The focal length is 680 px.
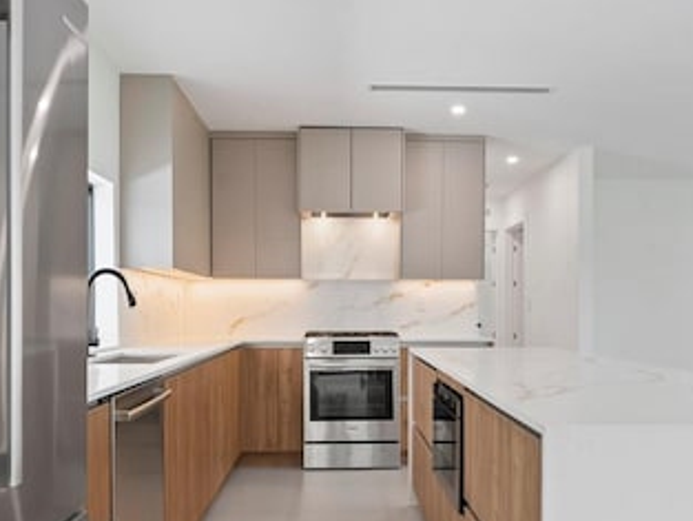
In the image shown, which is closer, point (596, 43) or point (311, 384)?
point (596, 43)

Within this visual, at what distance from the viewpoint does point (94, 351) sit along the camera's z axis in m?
3.45

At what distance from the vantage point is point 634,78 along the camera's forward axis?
4175mm

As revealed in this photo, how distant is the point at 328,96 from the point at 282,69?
55cm

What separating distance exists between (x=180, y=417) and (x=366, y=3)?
201cm

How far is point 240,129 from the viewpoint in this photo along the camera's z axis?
5.37 m

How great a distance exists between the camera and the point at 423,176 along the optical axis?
5.52 m

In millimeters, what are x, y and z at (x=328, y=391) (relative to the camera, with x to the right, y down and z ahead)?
(-122, 937, 4785)

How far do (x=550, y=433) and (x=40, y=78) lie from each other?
1.09 m

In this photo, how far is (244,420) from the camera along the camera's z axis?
4.93 m

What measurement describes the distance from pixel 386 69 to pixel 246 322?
261 cm

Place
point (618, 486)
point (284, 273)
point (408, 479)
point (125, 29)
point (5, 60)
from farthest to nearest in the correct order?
1. point (284, 273)
2. point (408, 479)
3. point (125, 29)
4. point (618, 486)
5. point (5, 60)

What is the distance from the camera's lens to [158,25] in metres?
3.47

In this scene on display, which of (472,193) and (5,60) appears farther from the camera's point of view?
(472,193)

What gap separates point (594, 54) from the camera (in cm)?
379

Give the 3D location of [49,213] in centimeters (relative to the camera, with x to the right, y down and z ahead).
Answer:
(-49, -7, 114)

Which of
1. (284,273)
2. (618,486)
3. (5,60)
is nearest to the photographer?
(5,60)

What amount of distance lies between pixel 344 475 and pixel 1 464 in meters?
3.90

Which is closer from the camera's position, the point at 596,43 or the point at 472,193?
the point at 596,43

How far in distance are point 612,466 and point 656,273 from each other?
254 inches

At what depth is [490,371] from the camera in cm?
227

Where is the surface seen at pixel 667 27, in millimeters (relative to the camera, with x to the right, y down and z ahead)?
(1580, -1130, 3439)

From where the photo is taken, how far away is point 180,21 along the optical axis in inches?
134
